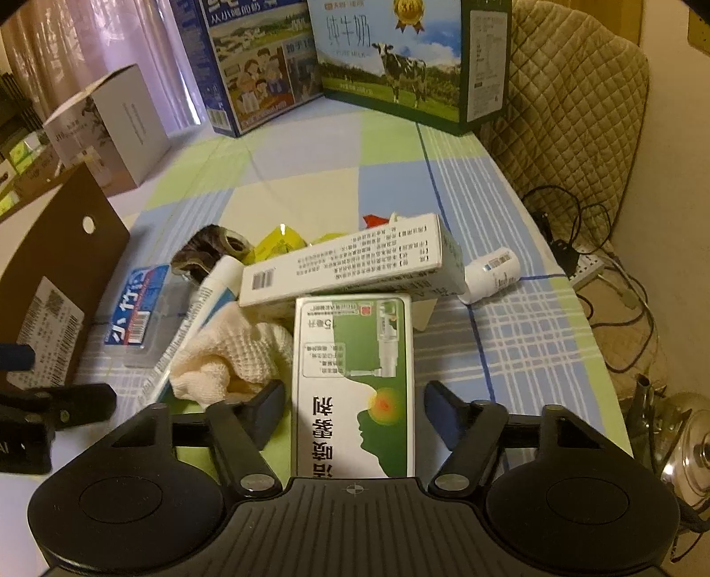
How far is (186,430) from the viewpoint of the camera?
8.1 centimetres

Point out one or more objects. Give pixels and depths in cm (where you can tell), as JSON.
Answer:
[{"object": "small white bottle", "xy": [490, 273], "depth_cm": 21.0}, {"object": "long white box", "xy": [350, 262], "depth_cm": 15.5}, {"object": "metal pot", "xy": [683, 448]}, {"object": "padded chair", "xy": [572, 102], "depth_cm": 42.9}, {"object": "green-and-white spray box", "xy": [355, 368], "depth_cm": 14.8}, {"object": "power strip", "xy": [585, 270], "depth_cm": 56.9}]

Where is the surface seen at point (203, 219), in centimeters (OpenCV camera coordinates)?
(-16.2, -9.5, 32.4)

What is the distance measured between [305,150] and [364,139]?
0.244 feet

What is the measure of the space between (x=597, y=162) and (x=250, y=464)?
765 mm

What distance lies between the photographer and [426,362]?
20.4 cm

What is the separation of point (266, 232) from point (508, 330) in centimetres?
22.3

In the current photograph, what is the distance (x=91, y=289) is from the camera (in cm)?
26.4

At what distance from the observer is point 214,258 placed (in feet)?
0.800

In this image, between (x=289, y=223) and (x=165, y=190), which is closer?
(x=289, y=223)

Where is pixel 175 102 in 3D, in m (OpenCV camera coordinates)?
(-0.813, -0.932, 1.137)

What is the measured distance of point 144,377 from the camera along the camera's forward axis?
0.730 feet

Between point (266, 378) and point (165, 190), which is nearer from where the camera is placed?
point (266, 378)

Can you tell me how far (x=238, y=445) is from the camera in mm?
71

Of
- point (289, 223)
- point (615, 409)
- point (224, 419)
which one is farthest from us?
point (289, 223)

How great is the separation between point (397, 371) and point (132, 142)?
50.9cm

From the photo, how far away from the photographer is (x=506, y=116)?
45.9cm

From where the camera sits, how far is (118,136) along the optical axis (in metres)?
0.342
